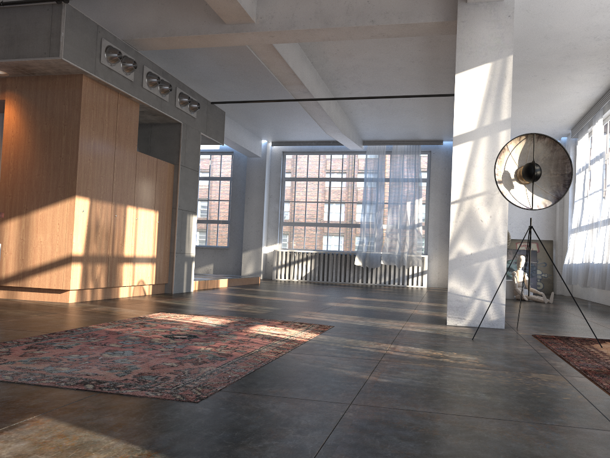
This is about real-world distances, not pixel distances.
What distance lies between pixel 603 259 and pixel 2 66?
939 centimetres

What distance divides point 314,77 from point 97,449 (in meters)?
8.37

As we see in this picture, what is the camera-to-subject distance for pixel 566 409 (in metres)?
2.41

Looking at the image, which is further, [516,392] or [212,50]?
[212,50]

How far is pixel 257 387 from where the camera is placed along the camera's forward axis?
2587 mm

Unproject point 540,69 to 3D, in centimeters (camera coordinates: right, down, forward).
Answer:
(357, -287, 885)

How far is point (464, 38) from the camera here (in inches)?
224

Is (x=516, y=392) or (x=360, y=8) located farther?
(x=360, y=8)

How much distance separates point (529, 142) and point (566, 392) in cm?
295

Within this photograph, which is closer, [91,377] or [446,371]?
[91,377]

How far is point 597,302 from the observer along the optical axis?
1056cm

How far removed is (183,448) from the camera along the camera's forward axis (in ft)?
5.69

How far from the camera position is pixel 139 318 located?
4.91m

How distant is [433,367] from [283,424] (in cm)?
151

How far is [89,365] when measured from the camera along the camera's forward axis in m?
2.90

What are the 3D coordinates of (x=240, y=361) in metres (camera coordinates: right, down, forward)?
(-0.52, 0.73, 3.17)

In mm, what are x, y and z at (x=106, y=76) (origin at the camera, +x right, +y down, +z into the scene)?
(-2733, -2035, 6532)

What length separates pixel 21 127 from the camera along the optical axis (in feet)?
21.0

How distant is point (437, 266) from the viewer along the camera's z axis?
565 inches

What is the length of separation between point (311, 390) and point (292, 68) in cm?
632

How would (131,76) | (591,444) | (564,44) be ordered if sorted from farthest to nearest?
(564,44), (131,76), (591,444)

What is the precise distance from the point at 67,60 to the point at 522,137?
16.2ft

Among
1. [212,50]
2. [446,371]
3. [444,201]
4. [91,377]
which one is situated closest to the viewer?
[91,377]
